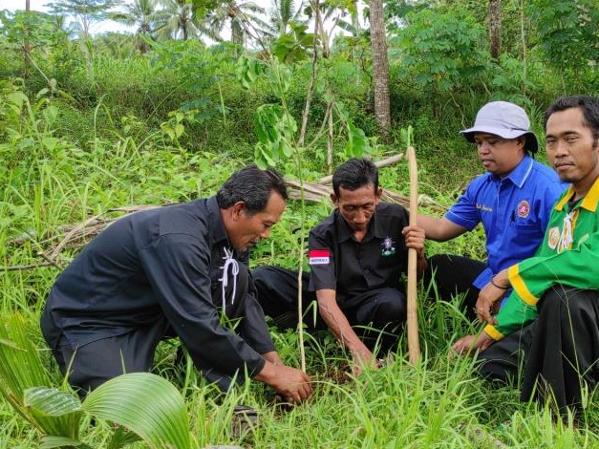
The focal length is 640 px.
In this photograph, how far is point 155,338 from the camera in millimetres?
2974

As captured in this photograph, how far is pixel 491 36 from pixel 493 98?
1000 millimetres

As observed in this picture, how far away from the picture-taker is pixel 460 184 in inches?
247

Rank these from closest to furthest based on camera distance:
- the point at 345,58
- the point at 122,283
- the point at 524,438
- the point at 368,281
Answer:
the point at 524,438
the point at 122,283
the point at 368,281
the point at 345,58

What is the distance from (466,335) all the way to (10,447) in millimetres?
2116

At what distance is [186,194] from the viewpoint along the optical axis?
15.0ft

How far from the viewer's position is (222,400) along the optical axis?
9.59 feet

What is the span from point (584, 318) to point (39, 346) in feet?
8.01

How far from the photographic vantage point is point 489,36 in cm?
750

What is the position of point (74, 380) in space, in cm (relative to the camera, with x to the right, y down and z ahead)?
(-94, 65, 282)

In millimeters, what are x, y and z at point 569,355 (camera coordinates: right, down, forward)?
(1031, 503, 2353)

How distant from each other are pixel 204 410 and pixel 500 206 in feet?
5.98

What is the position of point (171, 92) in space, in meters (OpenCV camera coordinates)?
(-1.43, -1.50, 7.37)

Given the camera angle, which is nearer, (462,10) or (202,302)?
(202,302)

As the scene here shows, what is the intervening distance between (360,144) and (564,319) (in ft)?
8.10

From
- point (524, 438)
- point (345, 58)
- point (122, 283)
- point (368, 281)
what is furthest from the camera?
point (345, 58)

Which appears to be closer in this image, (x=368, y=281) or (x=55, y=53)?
(x=368, y=281)

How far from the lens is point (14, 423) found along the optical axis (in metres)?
2.51

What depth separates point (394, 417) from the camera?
2414 millimetres

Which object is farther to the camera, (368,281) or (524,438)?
(368,281)

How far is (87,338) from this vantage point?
2.83 metres

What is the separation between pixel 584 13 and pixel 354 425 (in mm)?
5797

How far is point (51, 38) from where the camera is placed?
743 centimetres
